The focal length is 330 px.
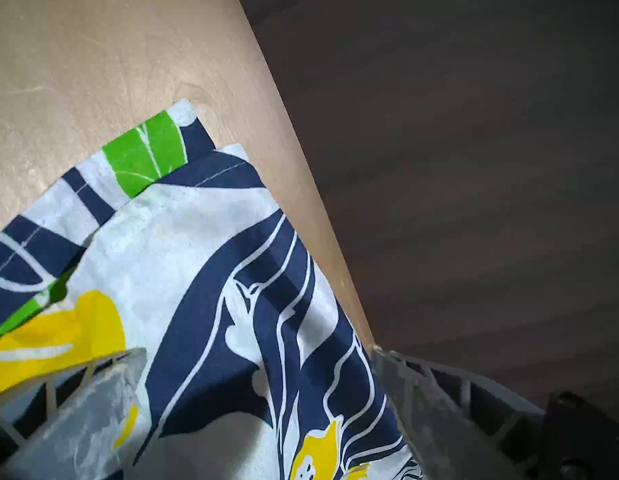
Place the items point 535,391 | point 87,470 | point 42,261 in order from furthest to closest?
point 535,391, point 42,261, point 87,470

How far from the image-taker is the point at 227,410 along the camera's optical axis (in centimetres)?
12.1

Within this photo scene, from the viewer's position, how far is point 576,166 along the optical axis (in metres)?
0.78

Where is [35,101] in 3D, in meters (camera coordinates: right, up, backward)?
(-0.093, 0.050, -0.096)

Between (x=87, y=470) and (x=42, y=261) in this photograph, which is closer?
(x=87, y=470)

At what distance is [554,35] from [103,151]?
3.109 ft

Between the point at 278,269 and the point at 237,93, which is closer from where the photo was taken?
the point at 278,269

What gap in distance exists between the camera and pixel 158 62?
16.9 centimetres

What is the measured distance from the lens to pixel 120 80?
13.9cm

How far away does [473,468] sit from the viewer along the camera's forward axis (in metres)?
0.06

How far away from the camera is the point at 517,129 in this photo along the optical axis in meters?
0.78

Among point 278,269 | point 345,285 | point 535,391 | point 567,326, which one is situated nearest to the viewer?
point 278,269

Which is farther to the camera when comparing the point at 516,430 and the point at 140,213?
the point at 140,213

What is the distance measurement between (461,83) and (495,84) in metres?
0.08

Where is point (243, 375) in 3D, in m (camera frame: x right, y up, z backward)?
(-0.028, -0.058, -0.137)

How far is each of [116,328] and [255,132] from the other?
208mm

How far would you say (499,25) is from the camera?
691 mm

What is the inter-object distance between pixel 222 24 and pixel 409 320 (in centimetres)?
98.5

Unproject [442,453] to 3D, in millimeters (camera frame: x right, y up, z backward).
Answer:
(33, -50, -73)

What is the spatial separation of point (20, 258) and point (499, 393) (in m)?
0.13

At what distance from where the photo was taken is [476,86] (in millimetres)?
760

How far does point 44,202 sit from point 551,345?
4.308 ft

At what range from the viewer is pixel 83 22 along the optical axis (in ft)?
0.41
